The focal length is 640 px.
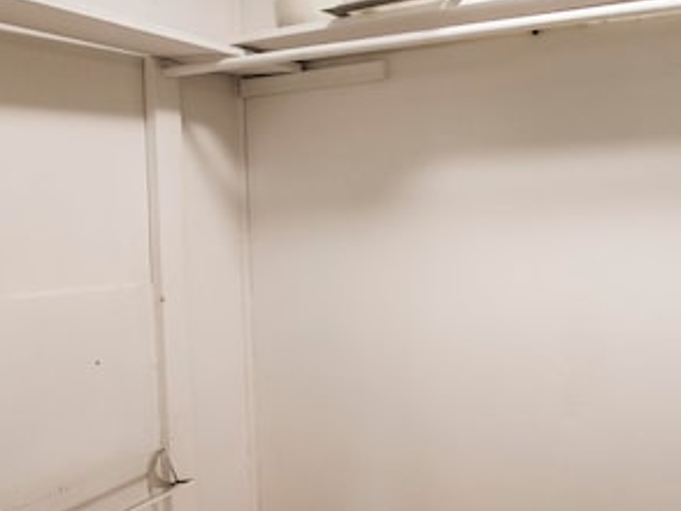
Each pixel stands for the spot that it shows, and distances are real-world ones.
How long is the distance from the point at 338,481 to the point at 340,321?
537 millimetres

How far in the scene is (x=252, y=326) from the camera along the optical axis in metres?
2.29

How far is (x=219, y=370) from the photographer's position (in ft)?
7.20

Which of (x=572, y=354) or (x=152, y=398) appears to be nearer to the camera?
(x=572, y=354)

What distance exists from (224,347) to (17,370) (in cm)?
65

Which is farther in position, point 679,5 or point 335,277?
point 335,277

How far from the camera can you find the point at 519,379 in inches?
69.6

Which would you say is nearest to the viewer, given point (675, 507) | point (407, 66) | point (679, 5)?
point (679, 5)

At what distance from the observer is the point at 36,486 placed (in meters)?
1.73

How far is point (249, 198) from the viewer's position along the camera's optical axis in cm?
227

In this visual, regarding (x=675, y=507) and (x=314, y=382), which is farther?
(x=314, y=382)

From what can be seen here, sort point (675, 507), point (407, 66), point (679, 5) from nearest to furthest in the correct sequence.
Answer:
point (679, 5) < point (675, 507) < point (407, 66)

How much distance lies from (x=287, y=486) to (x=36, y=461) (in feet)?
2.70

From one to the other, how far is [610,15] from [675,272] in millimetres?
663

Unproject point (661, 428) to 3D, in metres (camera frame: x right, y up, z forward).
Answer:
(0.85, -0.46, 1.55)

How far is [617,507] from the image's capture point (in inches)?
63.9

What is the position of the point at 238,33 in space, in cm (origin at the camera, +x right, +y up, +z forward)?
(-32, 75, 227)

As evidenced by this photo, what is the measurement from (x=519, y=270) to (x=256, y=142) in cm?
101

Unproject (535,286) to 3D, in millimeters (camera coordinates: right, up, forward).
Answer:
(557, -88, 1723)

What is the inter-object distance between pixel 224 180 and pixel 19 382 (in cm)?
85

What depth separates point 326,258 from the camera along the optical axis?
2116mm

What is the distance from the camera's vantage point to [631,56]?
5.07 ft

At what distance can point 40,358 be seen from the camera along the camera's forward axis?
1732 mm
